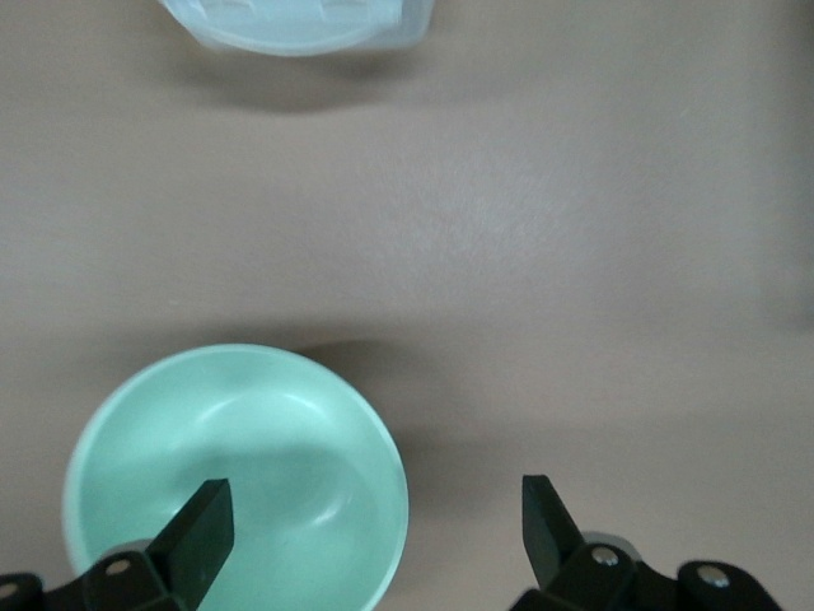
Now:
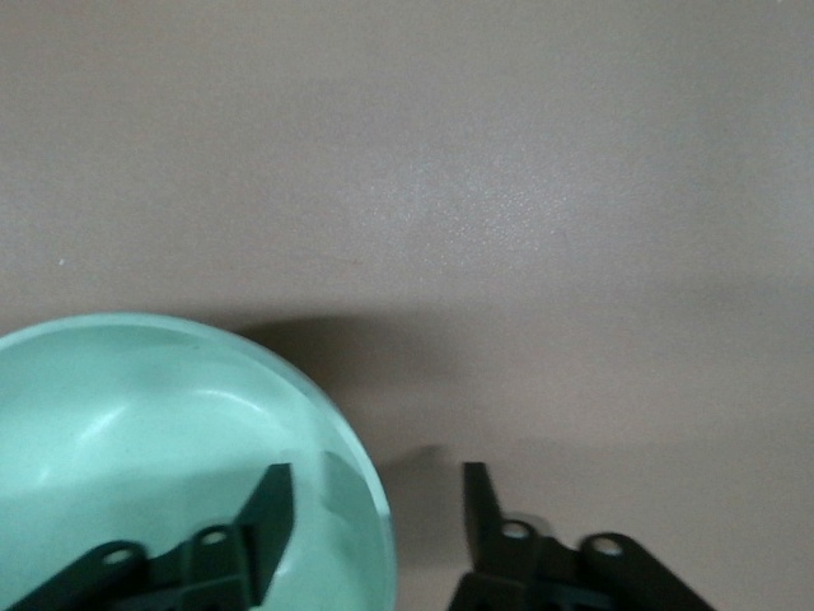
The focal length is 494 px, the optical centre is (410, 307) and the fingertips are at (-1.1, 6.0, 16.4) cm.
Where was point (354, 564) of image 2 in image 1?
[382, 513]
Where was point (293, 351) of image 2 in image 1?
[335, 364]
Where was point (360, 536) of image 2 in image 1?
[383, 495]
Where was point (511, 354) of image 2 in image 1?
[491, 367]
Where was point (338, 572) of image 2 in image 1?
[371, 518]
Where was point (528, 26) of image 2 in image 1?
[501, 134]
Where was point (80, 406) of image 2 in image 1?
[192, 399]
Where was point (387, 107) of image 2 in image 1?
[400, 192]
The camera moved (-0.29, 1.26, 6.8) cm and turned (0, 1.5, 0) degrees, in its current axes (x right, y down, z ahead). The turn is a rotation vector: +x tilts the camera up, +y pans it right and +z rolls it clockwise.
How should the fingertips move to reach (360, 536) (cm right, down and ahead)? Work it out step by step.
Match in image 1: (383, 495)
Lens distortion: small
Without the rotation = (383, 495) rotated by (0, -1.5, 0) degrees = (370, 495)
Shift in y = 495 - 536 = -41 px
Pixels from centre = 495 - 307 = 188 px
Depth = (focal length · move down - pixels from centre · move ahead) / shift = (494 · 1.26 - 188 · 6.8) / (-41) = (622.44 - 1278.4) / (-41) = -655.96 / (-41) = 16.0 cm
Right of the camera = (x - centre x) · depth / focal length = (360 - 410) · 16.0 / 494 = -1.6 cm
Down from the camera = (y - centre y) · depth / focal length = (536 - 307) · 16.0 / 494 = 7.4 cm
Offset = (right, down, depth) - fingertips = (-1.6, 7.4, 16.0) - (-1.1, 6.0, 16.4) = (-0.5, 1.4, -0.4) cm
Would the fingertips close on that exact spot? maybe
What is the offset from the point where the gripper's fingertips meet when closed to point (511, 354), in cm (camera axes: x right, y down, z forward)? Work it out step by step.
Match in image 1: (491, 367)
Lens distortion: small
Without the rotation = (491, 367) rotated by (0, -1.5, 0) degrees = (478, 367)
Shift in x = 478 - 511 = -33 px
Pixels from centre = 478 - 410 = 68 px
Depth = (focal length · move right - pixels from centre · move ahead) / shift = (494 · (-0.29) - 68 · 6.8) / (-33) = (-143.26 - 462.4) / (-33) = -605.66 / (-33) = 18.4 cm
Right of the camera = (x - centre x) · depth / focal length = (511 - 410) · 18.4 / 494 = 3.8 cm
Down from the camera = (y - centre y) · depth / focal length = (354 - 307) · 18.4 / 494 = 1.8 cm
Offset = (right, down, depth) - fingertips = (3.8, 1.8, 18.4) - (-1.1, 6.0, 16.4) = (4.9, -4.2, 2.0) cm
Would the fingertips close on that exact spot? no
